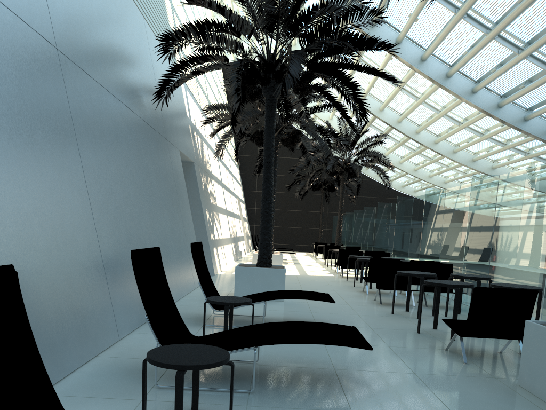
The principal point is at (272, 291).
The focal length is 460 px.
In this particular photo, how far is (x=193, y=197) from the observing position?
13.3 meters

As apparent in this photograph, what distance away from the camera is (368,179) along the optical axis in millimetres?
33515

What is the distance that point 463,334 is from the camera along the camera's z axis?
5457 mm

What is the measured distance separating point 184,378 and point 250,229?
99.5 feet

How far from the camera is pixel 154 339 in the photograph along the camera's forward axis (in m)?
5.62

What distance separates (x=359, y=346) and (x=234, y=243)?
17.4m

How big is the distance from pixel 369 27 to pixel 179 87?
21.1 ft

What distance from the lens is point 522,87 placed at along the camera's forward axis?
532 inches

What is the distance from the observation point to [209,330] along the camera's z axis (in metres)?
6.28

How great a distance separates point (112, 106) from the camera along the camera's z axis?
6.67 meters

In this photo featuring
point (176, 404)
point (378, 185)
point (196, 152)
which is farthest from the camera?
point (378, 185)

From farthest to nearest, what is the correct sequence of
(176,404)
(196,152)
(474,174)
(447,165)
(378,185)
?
1. (378,185)
2. (447,165)
3. (196,152)
4. (474,174)
5. (176,404)

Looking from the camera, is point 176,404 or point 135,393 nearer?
point 176,404

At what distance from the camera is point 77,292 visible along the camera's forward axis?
4568mm

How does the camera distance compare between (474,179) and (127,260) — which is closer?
(127,260)

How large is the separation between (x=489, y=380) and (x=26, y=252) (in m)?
4.41

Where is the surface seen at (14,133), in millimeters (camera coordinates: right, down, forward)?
(-2169, -1326, 3896)

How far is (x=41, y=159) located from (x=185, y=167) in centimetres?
923

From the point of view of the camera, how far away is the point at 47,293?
13.1ft

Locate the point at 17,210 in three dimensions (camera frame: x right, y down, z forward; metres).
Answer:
(-2.06, -0.66, 3.76)

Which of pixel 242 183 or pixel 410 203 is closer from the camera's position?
pixel 410 203

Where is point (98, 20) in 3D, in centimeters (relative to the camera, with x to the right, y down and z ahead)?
(-250, -389, 669)

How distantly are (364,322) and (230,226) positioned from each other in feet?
45.7
